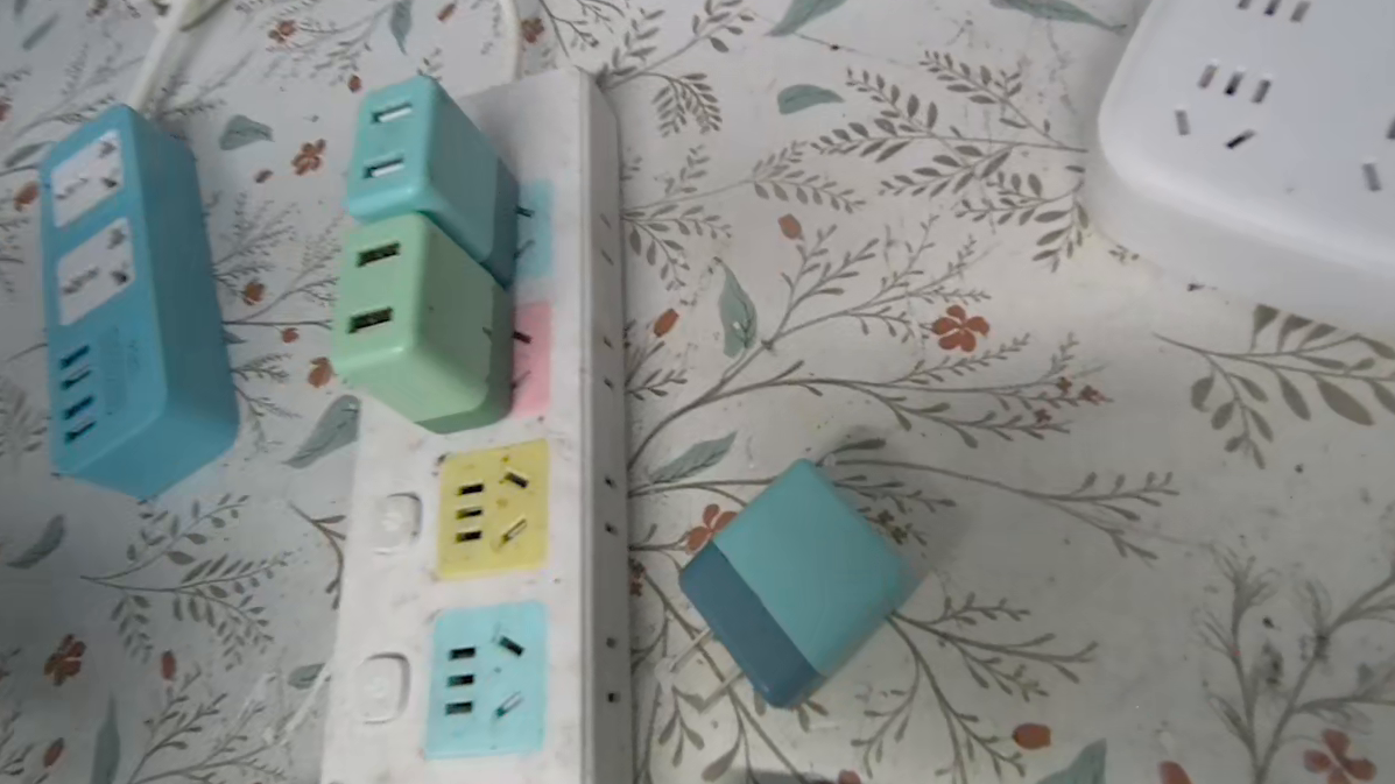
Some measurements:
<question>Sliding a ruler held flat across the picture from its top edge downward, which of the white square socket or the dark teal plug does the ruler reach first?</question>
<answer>the white square socket</answer>
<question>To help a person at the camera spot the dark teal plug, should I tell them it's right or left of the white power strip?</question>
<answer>right</answer>
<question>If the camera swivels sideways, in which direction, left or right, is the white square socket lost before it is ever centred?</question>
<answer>left</answer>
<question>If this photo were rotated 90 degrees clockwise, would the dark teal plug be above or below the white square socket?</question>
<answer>above</answer>
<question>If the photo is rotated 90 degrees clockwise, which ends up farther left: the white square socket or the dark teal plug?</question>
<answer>the dark teal plug</answer>
